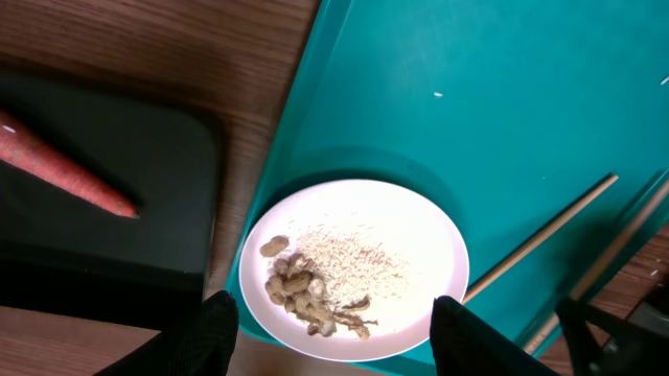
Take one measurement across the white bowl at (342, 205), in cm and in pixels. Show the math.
True size ≈ 18.4 cm
Edges: (239, 270), (468, 270)
Apparent size = 468 - 239 = 229 px
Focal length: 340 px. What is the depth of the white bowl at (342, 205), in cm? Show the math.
Distance = focal length · true size / apparent size = 340 · 18.4 / 229 = 27.3 cm
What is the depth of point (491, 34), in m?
0.216
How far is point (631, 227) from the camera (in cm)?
27.9
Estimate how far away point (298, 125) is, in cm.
24.2
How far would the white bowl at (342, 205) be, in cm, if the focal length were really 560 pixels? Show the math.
Distance = focal length · true size / apparent size = 560 · 18.4 / 229 = 45.0 cm
